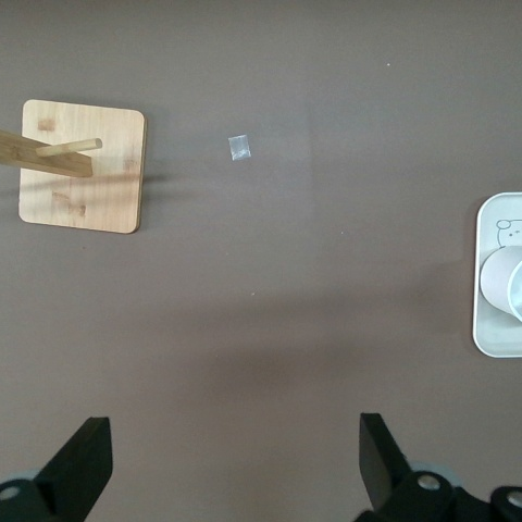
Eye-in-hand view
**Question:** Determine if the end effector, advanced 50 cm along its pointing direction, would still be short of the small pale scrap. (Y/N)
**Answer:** N

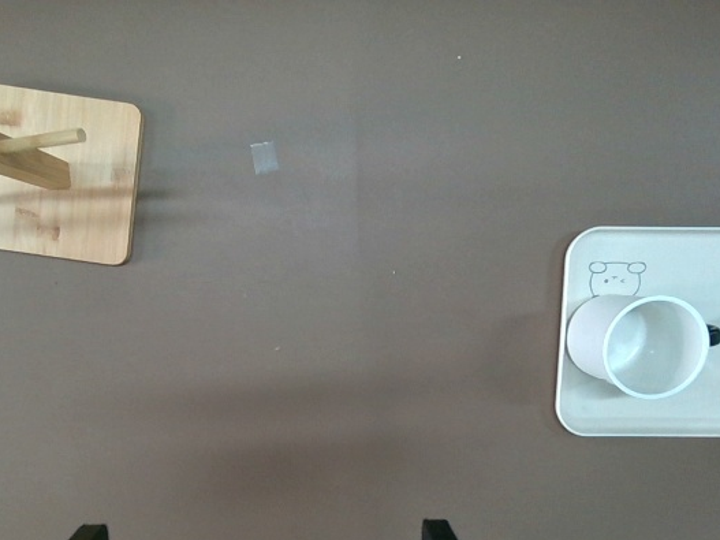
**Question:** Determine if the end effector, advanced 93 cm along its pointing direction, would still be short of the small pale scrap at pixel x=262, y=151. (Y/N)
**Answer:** N

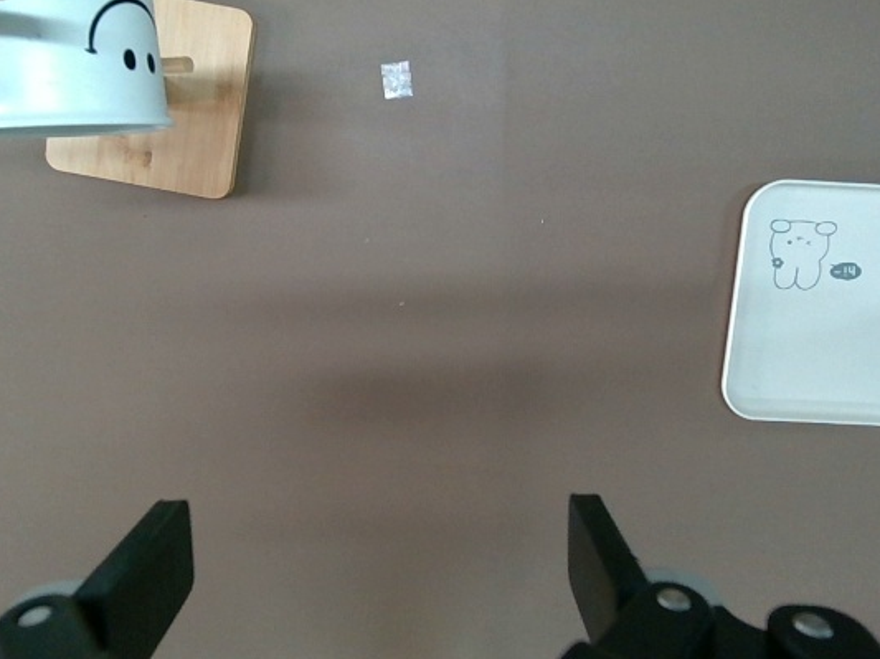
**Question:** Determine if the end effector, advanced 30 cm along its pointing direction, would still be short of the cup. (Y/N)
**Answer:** N

